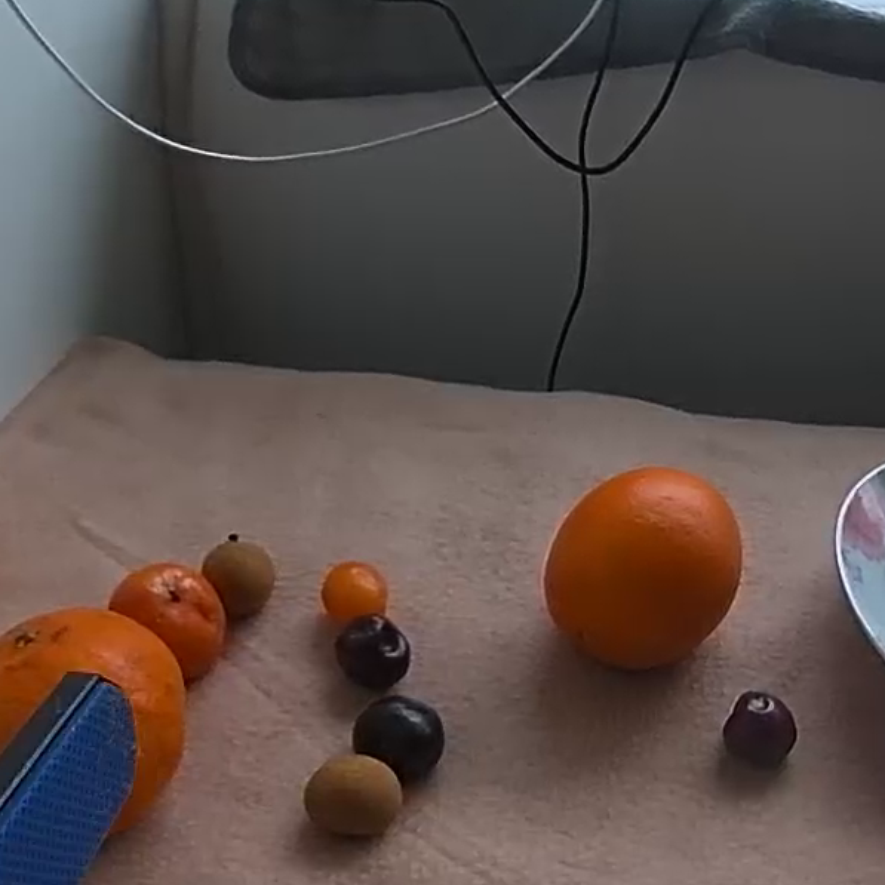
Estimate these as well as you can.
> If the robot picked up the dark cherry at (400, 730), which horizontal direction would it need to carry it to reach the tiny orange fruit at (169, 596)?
left
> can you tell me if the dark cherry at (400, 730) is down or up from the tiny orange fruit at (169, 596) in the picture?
down
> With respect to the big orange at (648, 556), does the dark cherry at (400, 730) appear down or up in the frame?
down
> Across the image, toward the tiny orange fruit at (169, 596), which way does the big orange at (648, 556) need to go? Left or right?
left
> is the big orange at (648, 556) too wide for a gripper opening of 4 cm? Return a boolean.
true
